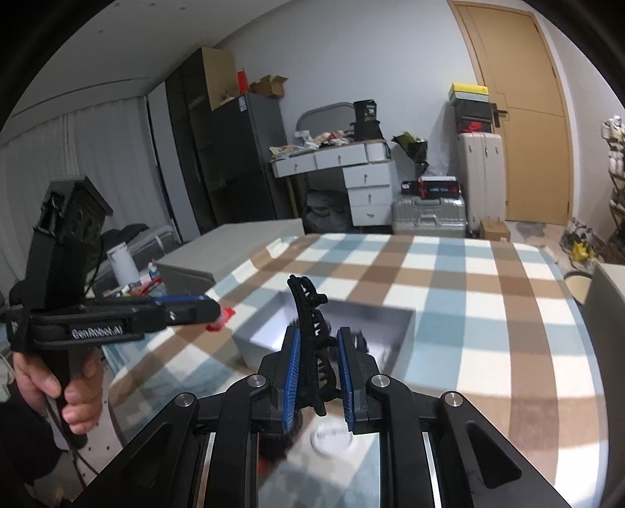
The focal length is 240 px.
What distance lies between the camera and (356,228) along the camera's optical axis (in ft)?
6.29

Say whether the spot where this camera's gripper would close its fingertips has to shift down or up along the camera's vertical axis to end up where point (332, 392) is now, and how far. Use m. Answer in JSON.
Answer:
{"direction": "down", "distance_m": 0.023}

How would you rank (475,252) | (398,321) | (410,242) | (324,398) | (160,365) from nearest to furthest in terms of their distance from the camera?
(324,398)
(398,321)
(160,365)
(475,252)
(410,242)

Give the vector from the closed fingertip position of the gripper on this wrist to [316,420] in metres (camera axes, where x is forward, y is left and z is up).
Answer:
(0.076, 0.004, -0.110)

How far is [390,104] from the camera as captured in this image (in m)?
1.61

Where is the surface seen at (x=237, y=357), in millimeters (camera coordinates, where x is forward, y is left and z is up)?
(308, 114, -120)

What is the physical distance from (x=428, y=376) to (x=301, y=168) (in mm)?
1824

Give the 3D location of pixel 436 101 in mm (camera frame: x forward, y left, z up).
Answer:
(1429, -959, 1384)

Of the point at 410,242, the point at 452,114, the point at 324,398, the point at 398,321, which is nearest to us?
the point at 324,398

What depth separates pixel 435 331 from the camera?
27.9 cm

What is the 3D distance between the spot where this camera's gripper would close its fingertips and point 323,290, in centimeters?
29.9

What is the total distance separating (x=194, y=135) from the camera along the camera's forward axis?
6.812ft

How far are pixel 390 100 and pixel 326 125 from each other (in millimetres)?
621

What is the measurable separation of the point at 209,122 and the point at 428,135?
2.06 meters

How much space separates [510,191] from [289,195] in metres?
2.04

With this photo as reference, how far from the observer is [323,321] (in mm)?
133

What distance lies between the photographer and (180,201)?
263.3 cm

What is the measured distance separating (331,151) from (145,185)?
2.67 metres

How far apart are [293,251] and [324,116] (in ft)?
5.91

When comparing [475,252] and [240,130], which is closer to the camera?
[475,252]

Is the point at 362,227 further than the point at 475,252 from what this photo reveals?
Yes

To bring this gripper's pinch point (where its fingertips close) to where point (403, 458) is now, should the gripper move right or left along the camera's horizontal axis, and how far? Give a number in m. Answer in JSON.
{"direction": "right", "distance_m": 0.020}

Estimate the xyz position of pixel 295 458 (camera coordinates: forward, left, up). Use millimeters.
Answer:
(169, 22, -169)

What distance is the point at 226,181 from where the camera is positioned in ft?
7.04

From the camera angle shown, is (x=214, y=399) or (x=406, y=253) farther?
(x=406, y=253)

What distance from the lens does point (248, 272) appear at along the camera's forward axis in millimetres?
554

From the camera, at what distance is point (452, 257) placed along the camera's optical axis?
0.43m
